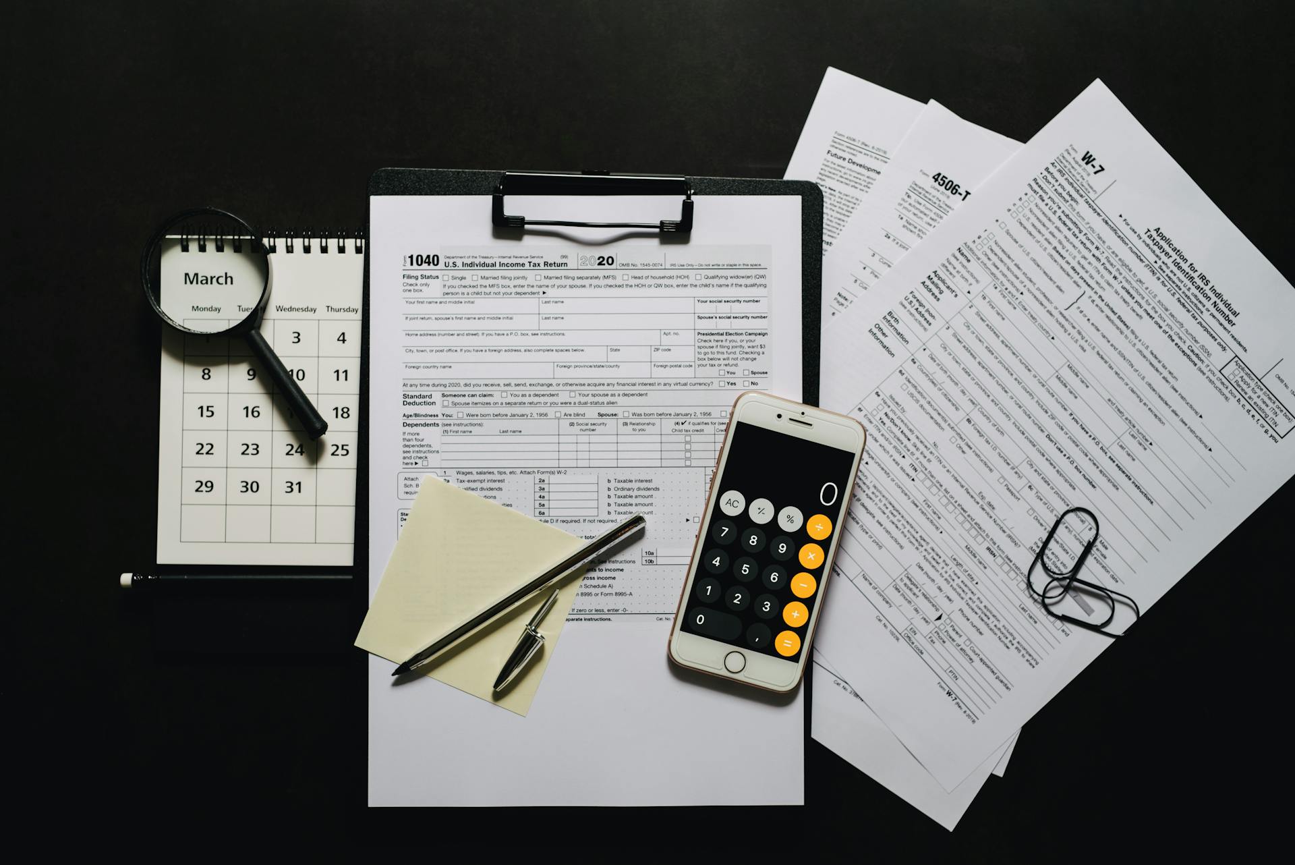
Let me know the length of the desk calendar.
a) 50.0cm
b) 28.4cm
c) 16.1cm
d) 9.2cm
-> c
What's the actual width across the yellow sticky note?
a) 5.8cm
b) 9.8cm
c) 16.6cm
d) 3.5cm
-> b
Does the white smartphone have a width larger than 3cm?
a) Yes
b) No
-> a
